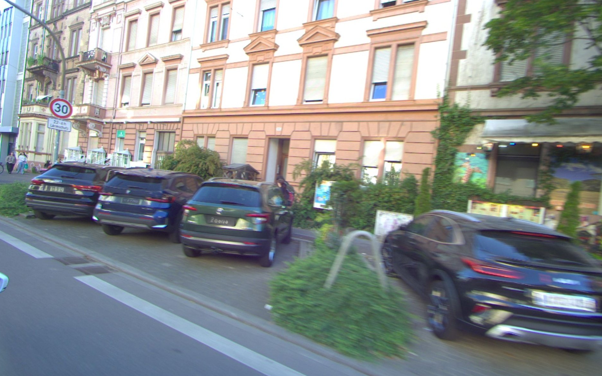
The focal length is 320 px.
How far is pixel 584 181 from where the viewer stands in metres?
9.04

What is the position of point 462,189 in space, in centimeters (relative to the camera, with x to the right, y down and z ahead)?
(541, 5, 1053)

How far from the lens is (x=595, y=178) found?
29.3 ft

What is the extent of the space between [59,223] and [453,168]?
1181 cm

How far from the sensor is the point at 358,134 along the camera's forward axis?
12.7m

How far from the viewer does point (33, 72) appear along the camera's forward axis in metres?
28.1

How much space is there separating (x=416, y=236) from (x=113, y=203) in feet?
20.0

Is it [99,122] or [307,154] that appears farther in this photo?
[99,122]

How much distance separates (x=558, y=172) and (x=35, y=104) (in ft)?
115

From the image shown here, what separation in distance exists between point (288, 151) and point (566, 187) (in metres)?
11.1

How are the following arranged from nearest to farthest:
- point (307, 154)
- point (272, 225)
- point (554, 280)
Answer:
point (554, 280) < point (272, 225) < point (307, 154)

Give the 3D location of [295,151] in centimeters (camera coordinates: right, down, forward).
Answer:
(-22, -156, 1425)

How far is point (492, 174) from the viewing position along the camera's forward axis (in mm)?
10288

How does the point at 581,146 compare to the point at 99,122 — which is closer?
the point at 581,146

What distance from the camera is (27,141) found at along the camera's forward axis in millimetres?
27044

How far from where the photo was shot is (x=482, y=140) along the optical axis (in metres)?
8.72

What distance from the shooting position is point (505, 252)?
336 centimetres

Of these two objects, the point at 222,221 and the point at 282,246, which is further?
the point at 282,246

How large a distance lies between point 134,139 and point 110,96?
440 cm

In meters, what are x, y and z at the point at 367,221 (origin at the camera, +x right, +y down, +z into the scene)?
(2.28, 1.11, 10.76)

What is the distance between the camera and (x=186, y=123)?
1836 centimetres

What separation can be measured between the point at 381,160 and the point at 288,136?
180 inches

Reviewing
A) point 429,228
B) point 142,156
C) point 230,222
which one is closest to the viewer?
point 429,228
